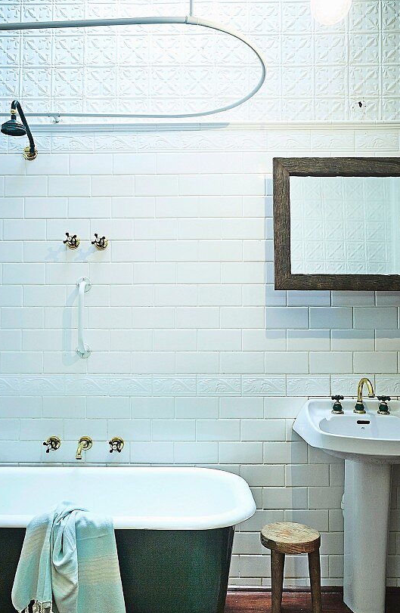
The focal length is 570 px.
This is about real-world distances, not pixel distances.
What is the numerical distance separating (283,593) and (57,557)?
4.62ft

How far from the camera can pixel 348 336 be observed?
3.03 m

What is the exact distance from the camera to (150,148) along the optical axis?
3.08 meters

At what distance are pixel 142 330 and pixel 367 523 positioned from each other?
1442 millimetres

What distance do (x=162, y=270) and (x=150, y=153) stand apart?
2.04ft

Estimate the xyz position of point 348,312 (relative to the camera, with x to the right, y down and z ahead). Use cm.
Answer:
(77, 3, 304)

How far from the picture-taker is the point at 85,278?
3.02 m

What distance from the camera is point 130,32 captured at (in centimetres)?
314

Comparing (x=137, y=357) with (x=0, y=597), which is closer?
(x=0, y=597)

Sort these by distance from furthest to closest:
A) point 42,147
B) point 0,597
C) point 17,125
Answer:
point 42,147 → point 17,125 → point 0,597

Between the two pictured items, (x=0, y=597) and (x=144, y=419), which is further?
(x=144, y=419)

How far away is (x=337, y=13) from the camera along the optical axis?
93.0 inches

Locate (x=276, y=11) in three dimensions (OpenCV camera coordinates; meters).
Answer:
(0.40, -1.56, 3.17)

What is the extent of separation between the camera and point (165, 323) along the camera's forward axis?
3.01 m

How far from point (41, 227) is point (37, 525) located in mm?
1602

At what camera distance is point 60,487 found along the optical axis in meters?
2.75

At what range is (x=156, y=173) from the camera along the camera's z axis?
3069mm

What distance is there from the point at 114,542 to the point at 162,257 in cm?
150

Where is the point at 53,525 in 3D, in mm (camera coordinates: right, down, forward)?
(-533, 797, 2027)

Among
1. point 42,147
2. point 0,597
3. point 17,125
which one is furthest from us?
point 42,147

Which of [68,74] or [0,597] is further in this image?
[68,74]

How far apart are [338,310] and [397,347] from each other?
1.18 feet

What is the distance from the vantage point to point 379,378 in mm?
3011
